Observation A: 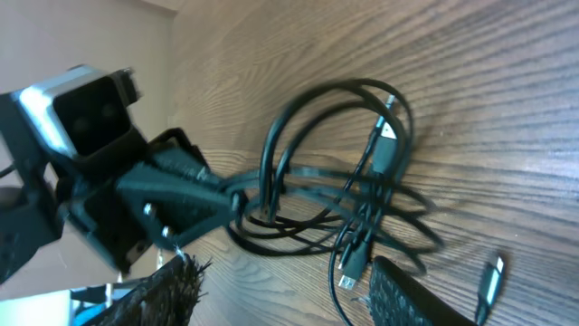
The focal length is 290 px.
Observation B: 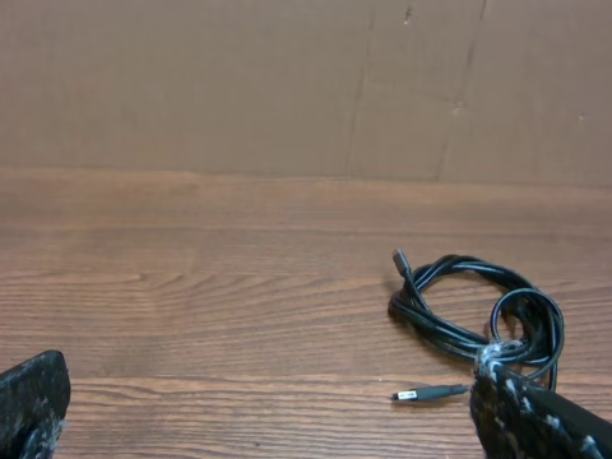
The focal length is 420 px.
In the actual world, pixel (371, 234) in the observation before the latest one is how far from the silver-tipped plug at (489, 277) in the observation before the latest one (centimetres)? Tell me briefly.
About 8.7 centimetres.
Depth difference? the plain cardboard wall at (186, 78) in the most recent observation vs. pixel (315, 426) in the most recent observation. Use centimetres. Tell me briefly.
It's 26.9 centimetres deeper.
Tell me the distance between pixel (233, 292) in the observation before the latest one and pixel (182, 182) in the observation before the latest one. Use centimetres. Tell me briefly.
About 35.2 centimetres, straight-line.
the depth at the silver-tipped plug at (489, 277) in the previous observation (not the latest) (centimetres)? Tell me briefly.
Roughly 17.8 centimetres.
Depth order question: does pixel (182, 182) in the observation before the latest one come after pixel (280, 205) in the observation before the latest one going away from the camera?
No
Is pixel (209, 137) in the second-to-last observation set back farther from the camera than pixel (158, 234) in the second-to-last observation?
Yes
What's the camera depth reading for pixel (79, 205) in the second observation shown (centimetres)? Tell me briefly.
Maybe 47.9 centimetres.
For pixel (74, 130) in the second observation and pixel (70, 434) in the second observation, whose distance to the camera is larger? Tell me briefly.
Farther: pixel (74, 130) in the second observation
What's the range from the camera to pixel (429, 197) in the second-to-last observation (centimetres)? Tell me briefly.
21.1 centimetres, roughly.
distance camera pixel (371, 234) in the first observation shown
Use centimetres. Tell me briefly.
Around 24.6 centimetres.
